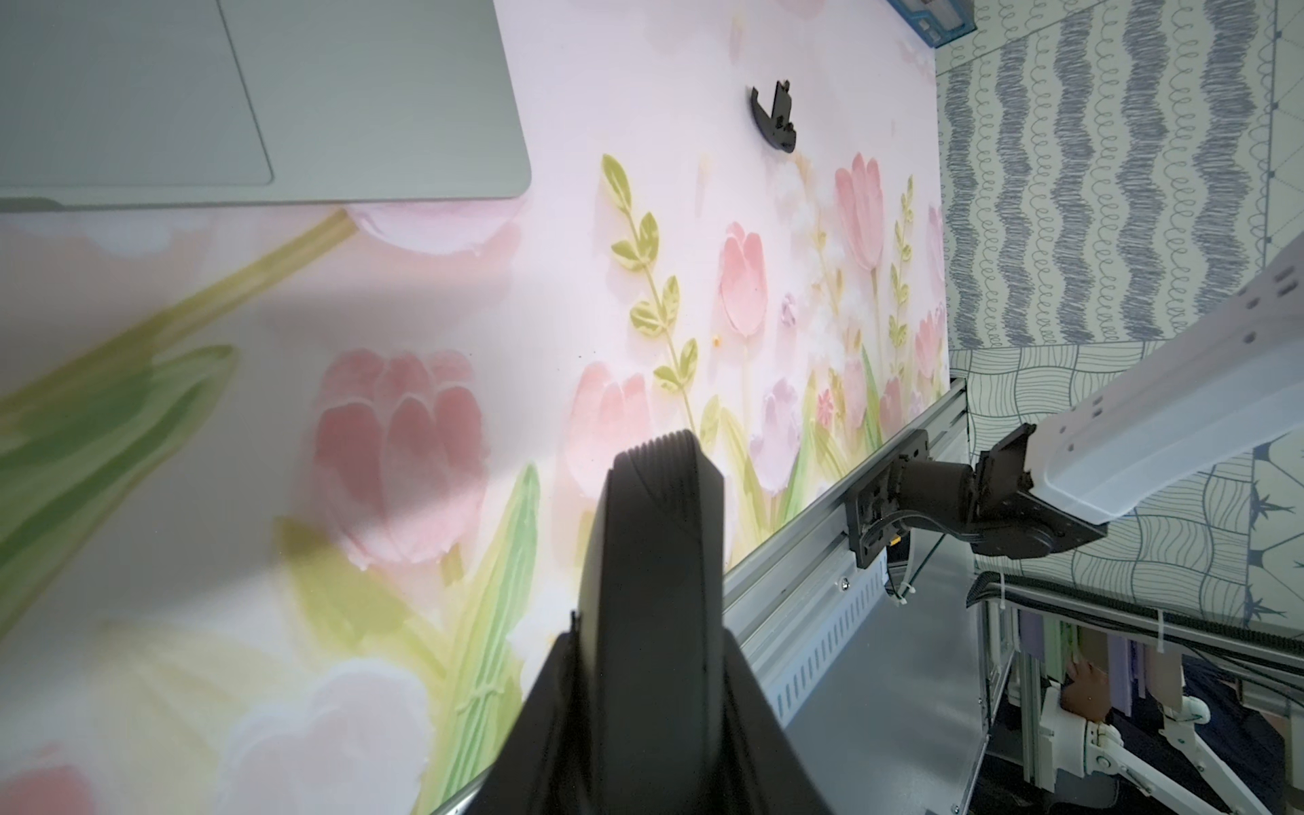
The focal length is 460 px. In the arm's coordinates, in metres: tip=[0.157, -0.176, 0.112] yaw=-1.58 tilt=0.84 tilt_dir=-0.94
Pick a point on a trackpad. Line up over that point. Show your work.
Trackpad: at (124, 103)
Going straight down, the gripper lands at: (457, 538)
Offset right in the picture ≈ -0.083 m
Offset up in the picture ≈ 0.118 m
Picture right, in the arm's axes = (cos(yaw), sin(yaw)) = (cos(-1.58), sin(-1.58)) = (-0.009, -1.000)
Picture up, in the arm's axes = (-sin(yaw), cos(yaw)) = (1.000, -0.009)
Move = offset right × picture right + offset up × picture up = -0.083 × (-0.009, -1.000) + 0.118 × (1.000, -0.009) = (0.119, 0.082) m
Goal = tip + move = (0.157, -0.176) + (0.119, 0.082) = (0.276, -0.094) m
Distance to move = √(0.119² + 0.082²) = 0.145 m
Lined up to begin with (within 0.02 m)? 0.145 ≥ 0.02, so no
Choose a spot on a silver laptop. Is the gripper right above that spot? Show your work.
Silver laptop: at (165, 103)
Going straight down, the gripper lands at: (457, 538)
Offset right in the picture ≈ -0.076 m
Offset up in the picture ≈ 0.121 m
Picture right, in the arm's axes = (cos(yaw), sin(yaw)) = (cos(-1.58), sin(-1.58)) = (-0.009, -1.000)
Picture up, in the arm's axes = (-sin(yaw), cos(yaw)) = (1.000, -0.009)
Move = offset right × picture right + offset up × picture up = -0.076 × (-0.009, -1.000) + 0.121 × (1.000, -0.009) = (0.122, 0.075) m
Goal = tip + move = (0.157, -0.176) + (0.122, 0.075) = (0.279, -0.101) m
Distance to move = √(0.122² + 0.075²) = 0.143 m
Lined up (within 0.02 m)? 0.143 ≥ 0.02, so no
